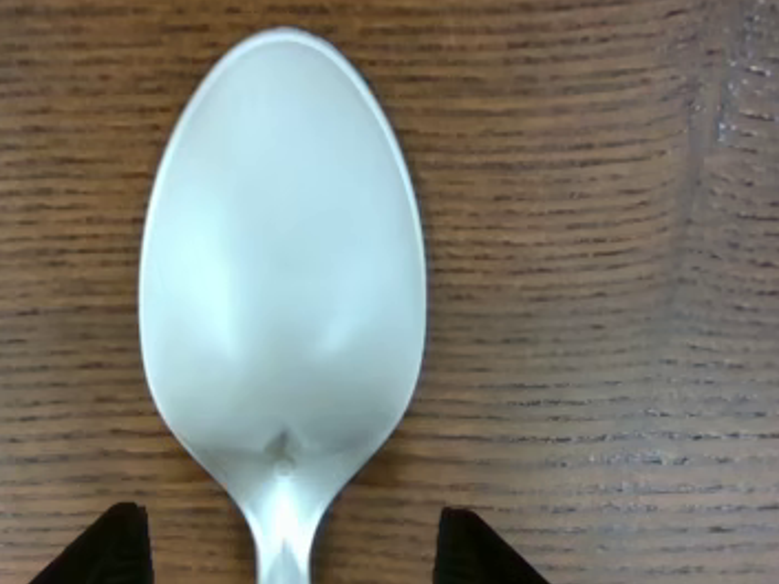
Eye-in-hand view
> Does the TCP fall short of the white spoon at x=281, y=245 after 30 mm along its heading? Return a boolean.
False
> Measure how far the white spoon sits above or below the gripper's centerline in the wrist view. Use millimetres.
Up 37 mm
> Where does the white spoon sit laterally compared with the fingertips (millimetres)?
Left 1 mm
